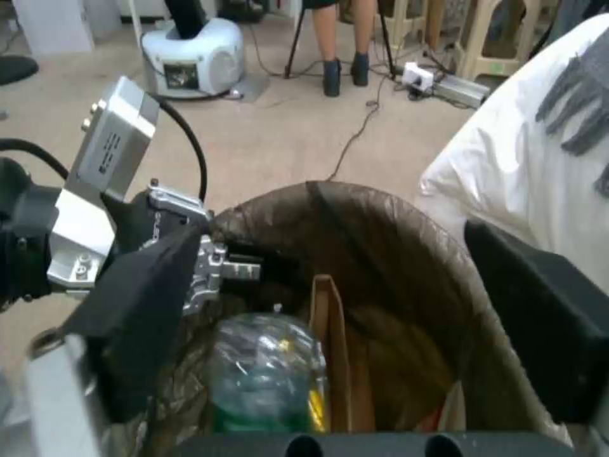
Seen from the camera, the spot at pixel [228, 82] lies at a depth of 1.598 m.
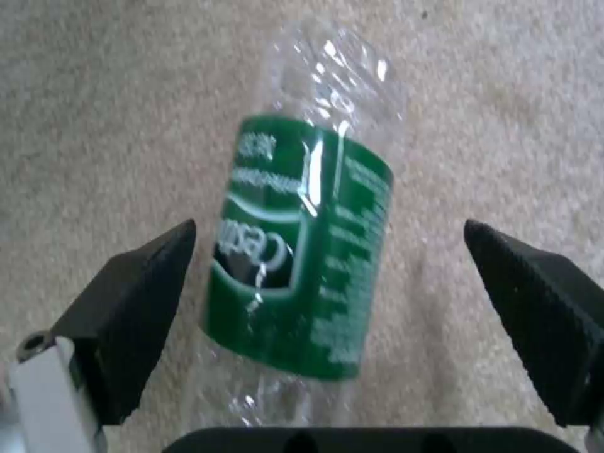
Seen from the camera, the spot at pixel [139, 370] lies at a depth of 0.082 m.
